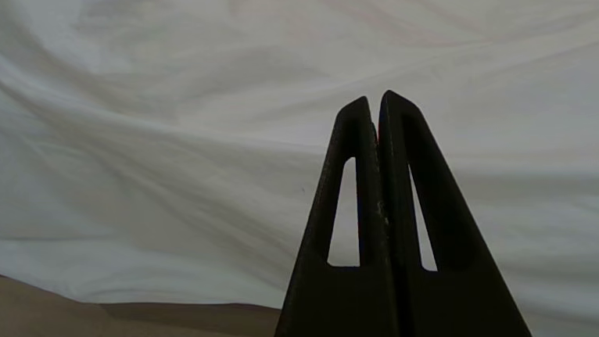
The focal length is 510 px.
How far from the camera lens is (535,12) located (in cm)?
39.8

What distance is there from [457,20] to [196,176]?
240 mm

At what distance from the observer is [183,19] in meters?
0.368

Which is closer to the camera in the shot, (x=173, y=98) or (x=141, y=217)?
(x=173, y=98)

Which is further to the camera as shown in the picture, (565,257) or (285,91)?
(285,91)

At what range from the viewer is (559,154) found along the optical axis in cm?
29.9

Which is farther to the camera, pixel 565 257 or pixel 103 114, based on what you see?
pixel 103 114

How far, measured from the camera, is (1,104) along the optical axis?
48.5 centimetres

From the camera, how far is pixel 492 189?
1.007ft

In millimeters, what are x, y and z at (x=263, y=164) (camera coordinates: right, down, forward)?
(-23, -3, 348)

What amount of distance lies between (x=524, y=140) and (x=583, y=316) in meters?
0.113

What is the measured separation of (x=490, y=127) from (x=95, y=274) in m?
0.456

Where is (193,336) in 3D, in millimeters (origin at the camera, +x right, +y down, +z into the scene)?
(-157, 251, 794)

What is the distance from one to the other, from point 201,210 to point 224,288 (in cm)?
16.7

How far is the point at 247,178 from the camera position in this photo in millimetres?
356

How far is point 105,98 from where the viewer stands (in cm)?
38.9

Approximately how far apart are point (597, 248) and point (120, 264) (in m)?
0.460

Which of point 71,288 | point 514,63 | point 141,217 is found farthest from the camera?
point 71,288

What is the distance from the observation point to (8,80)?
0.443m

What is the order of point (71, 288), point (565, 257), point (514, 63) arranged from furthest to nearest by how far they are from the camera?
point (71, 288)
point (514, 63)
point (565, 257)

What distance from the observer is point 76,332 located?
2.729ft

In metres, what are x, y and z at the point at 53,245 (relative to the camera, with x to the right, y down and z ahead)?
(-0.277, 0.086, 0.601)

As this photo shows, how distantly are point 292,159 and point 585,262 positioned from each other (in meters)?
0.189
